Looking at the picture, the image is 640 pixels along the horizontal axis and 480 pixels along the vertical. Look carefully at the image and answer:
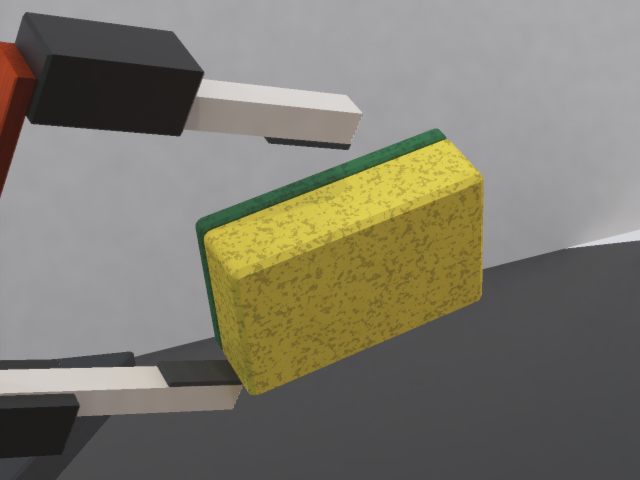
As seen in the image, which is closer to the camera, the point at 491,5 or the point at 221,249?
the point at 221,249

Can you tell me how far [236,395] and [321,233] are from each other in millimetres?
74

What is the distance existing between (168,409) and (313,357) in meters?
0.052

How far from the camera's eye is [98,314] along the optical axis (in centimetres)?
404.1

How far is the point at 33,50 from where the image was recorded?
36.4 centimetres

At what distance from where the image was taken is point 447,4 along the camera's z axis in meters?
4.234

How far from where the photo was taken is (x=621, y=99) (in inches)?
176.40

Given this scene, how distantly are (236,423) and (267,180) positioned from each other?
3.173 feet

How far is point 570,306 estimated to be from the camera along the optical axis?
388.7 cm

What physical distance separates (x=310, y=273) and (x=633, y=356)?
10.086 feet

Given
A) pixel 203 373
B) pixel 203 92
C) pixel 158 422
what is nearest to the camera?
pixel 203 92

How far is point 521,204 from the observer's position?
4426 mm

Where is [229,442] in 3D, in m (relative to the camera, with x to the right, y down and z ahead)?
(-0.212, 0.475, 3.283)

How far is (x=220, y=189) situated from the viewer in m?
4.098

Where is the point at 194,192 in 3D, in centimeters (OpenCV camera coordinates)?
(-36.6, -13.8, 407.4)

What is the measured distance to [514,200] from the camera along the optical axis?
4415 mm

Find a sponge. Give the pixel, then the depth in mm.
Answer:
(343, 259), 448 mm
